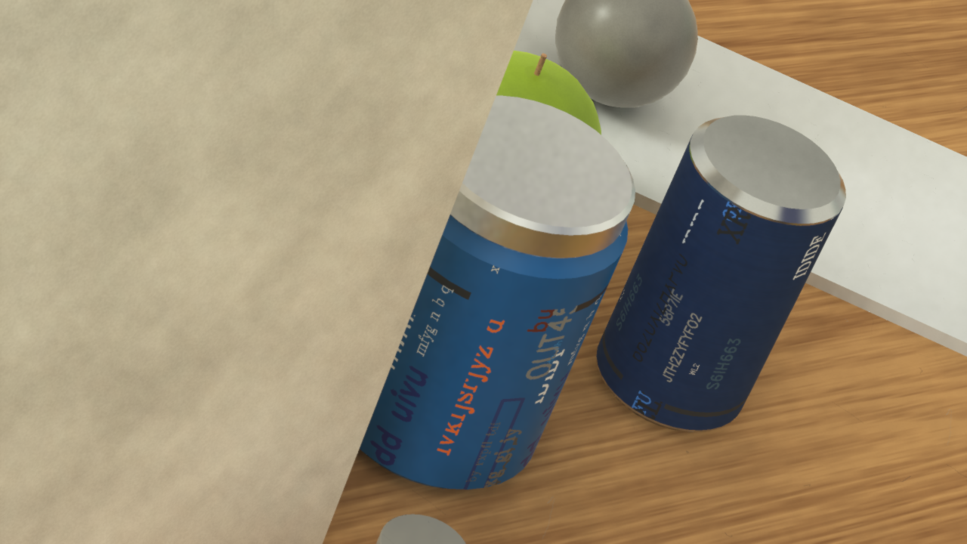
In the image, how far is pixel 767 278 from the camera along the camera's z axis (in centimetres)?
105.8

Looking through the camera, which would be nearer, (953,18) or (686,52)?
(686,52)

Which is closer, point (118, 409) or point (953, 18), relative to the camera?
point (118, 409)

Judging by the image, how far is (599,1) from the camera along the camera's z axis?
4.040 feet

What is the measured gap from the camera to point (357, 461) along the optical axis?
103.9 centimetres

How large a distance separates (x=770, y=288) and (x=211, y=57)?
0.383m

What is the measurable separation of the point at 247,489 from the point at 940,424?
1.235ft

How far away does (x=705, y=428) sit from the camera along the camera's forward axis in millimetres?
1111

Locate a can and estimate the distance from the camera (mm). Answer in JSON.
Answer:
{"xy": [719, 272], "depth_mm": 1058}

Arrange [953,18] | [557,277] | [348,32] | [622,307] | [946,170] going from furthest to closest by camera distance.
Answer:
[953,18] → [946,170] → [622,307] → [557,277] → [348,32]

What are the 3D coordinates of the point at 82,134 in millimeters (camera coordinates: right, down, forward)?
(-107, -37, 715)

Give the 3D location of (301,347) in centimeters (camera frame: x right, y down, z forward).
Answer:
(-6.0, 2.5, 88.3)

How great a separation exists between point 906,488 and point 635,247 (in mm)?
166

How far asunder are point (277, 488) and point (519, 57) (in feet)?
0.953

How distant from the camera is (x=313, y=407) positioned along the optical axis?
0.917 metres

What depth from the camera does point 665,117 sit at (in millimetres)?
1278

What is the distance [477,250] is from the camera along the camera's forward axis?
3.173 feet

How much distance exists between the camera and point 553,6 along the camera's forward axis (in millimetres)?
1324
